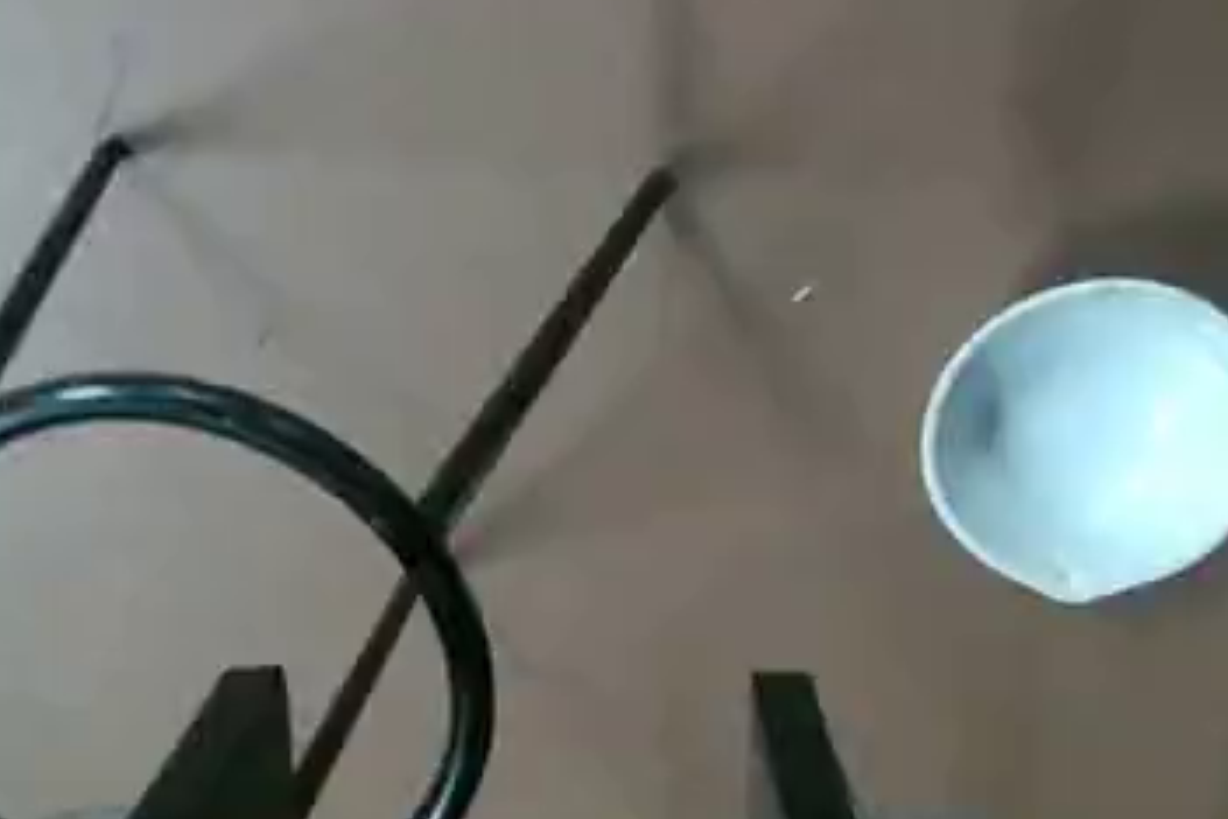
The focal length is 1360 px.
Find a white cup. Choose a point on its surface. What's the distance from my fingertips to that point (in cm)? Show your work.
Where the fingertips would meet: at (525, 725), depth ~ 15.6 cm
White cup: at (1103, 421), depth ~ 26.6 cm
Forward = object depth - fingertip depth = 26.6 - 15.6 = 11.0 cm
Right of the fingertips ~ 10.8 cm
Down from the fingertips ~ -2.1 cm
Total distance = sqrt(forward**2 + right**2 + down**2) = sqrt(11.0**2 + 10.8**2 + (-2.1)**2) = 15.6 cm
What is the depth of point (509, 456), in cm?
28.9
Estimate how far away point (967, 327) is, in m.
0.274
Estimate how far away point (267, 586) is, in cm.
30.5
